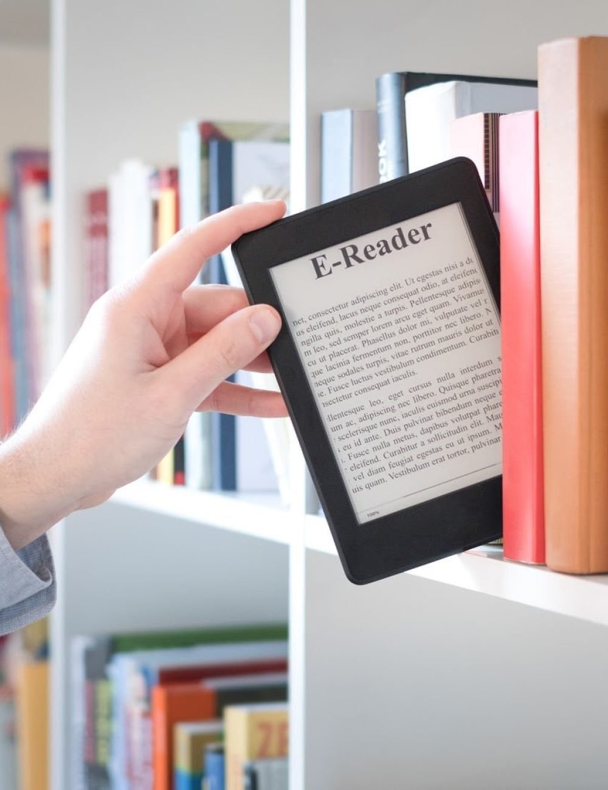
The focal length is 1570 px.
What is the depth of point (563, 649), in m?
0.865
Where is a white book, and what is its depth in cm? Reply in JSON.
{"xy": [191, 218], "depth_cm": 103.1}
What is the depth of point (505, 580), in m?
0.706
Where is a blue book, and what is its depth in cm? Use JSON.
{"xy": [224, 194], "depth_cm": 101.5}
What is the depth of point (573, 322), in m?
0.668
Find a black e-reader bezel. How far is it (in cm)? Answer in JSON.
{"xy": [323, 233], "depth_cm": 72.9}
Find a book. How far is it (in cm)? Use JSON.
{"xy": [521, 341], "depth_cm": 69.2}
